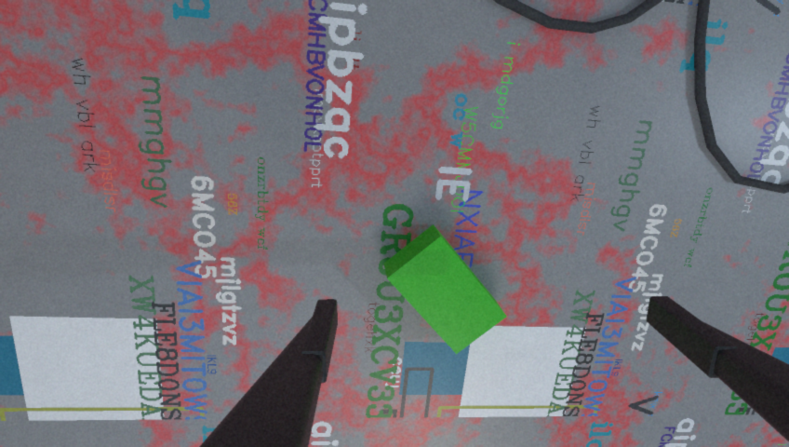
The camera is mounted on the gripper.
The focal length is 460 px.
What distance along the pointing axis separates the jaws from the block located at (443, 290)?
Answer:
3.2 centimeters.
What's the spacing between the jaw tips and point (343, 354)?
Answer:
7.3 centimeters.
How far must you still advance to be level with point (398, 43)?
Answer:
4.1 centimeters.
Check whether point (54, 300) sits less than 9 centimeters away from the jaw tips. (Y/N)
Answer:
N.
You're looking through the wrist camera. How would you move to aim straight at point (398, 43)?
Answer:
2.4 centimeters left, 6.9 centimeters up.
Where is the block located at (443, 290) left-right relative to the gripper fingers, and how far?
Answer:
0.9 centimeters left.
